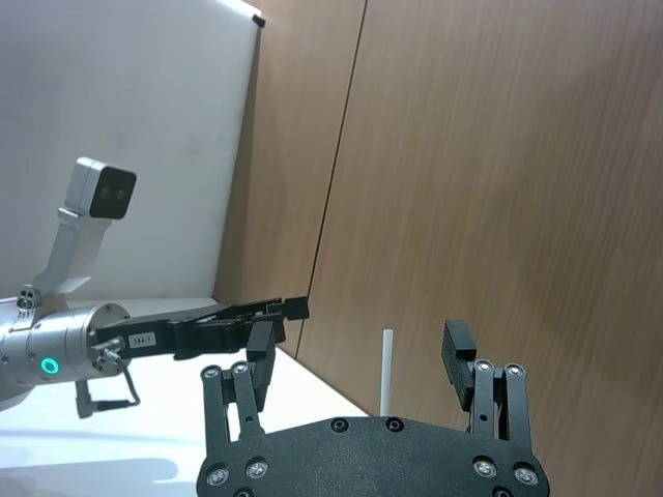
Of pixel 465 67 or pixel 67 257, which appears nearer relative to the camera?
pixel 67 257

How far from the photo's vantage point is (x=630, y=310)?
0.394m

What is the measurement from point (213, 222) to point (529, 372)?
0.789 m

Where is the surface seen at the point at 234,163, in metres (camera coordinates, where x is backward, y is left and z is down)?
(-1.026, 0.244, -0.213)

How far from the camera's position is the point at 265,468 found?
103 millimetres

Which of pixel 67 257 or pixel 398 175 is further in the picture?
pixel 398 175

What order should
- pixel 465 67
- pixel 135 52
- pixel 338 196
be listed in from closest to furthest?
pixel 465 67
pixel 338 196
pixel 135 52

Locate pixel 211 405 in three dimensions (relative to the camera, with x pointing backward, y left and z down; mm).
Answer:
(-140, 41, 54)

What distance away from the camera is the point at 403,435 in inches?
4.32

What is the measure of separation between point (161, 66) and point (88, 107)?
6.77 inches

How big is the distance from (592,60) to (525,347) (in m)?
0.324

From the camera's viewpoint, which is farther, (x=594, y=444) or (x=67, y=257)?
(x=594, y=444)

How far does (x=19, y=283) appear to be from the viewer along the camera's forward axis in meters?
0.792

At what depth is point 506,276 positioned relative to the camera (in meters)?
0.493

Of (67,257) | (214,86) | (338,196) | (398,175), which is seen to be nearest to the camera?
(67,257)

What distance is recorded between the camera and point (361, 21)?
71.7 centimetres

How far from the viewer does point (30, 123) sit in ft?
2.449

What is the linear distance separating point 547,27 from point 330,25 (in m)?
0.433

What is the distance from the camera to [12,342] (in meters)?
0.334

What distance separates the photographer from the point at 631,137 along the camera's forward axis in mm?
403

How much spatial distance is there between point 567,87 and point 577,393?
0.334 meters

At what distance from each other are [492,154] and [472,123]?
0.055 meters

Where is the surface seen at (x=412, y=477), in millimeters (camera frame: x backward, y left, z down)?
(-98, -20, 56)
